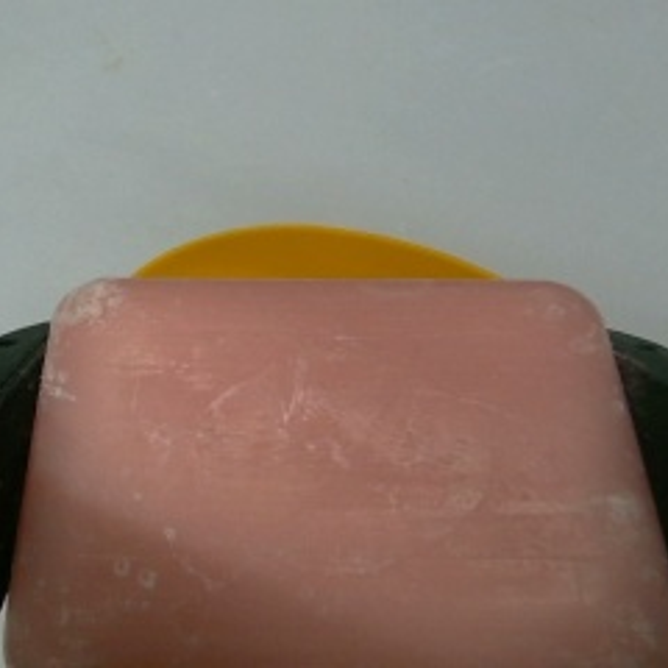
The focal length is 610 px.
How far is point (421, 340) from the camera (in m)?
0.074
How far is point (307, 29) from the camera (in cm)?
25.3
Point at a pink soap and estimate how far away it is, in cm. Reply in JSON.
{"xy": [338, 482], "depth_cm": 6.6}
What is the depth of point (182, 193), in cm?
22.9
